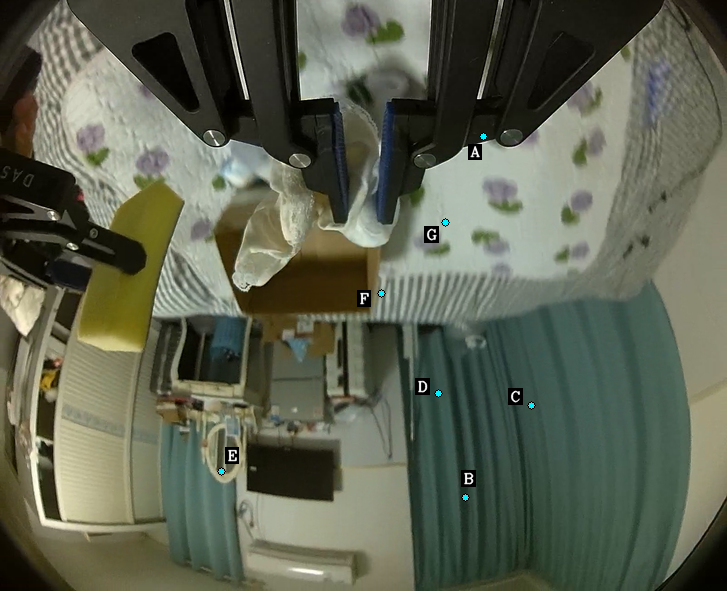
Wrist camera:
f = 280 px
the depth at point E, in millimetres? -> Depth: 1707 millimetres.
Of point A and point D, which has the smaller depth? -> Point A is in front.
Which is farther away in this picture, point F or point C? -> That would be point C.
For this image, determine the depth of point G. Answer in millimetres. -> 433 millimetres from the camera.
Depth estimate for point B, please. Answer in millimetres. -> The camera is 1605 millimetres from point B.
